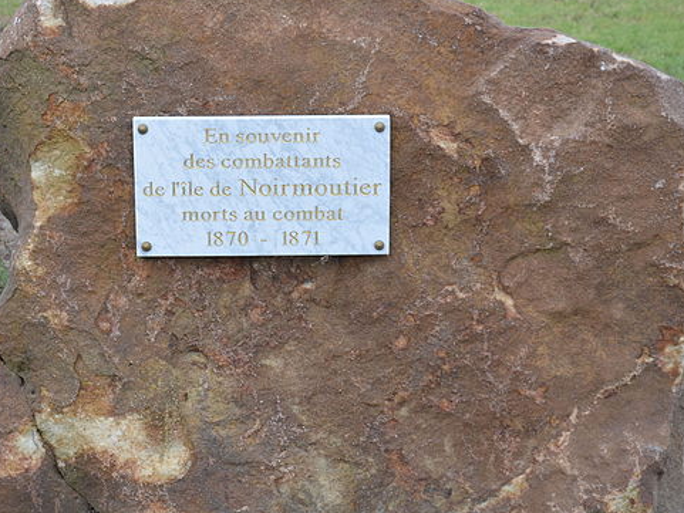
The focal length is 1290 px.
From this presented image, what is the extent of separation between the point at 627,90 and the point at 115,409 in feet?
6.42

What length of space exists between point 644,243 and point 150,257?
5.22 ft

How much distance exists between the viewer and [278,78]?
4.10 m

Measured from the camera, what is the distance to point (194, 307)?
423cm

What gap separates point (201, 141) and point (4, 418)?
1.13m

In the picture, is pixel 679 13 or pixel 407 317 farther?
pixel 679 13

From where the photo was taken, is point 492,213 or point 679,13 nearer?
point 492,213

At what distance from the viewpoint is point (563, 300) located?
13.8 ft

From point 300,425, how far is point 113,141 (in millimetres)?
1120

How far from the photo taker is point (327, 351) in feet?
13.9

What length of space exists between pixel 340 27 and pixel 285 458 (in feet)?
4.71

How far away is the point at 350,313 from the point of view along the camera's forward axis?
13.9 ft

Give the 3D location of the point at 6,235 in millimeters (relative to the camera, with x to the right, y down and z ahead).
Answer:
(-1970, -125, 7524)

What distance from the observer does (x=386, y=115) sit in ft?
13.5

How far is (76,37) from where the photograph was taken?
4.05 metres

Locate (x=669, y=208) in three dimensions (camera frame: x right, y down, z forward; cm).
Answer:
(104, -15, 413)

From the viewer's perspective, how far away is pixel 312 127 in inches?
162

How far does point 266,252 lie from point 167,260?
1.07 feet

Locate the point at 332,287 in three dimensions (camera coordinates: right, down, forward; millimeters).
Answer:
(-33, 103, 4231)

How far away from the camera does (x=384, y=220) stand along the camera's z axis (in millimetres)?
4158
